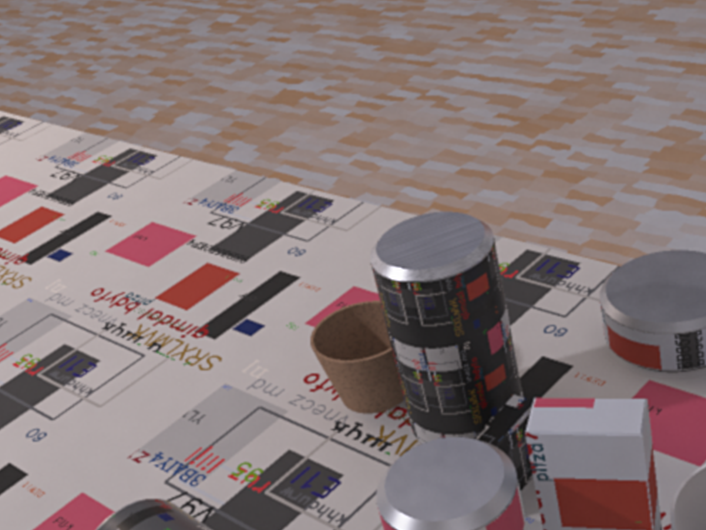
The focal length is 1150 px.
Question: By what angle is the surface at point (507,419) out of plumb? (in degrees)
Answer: 89°

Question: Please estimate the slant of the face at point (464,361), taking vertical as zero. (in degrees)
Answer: 0°

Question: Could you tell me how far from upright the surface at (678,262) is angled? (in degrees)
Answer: 90°

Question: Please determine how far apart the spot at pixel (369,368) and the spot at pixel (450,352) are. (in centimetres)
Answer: 7.6 cm

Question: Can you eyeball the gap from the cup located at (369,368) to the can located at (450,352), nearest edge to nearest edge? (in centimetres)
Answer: 0.5 cm

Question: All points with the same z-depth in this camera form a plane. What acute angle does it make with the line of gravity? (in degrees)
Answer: 30°

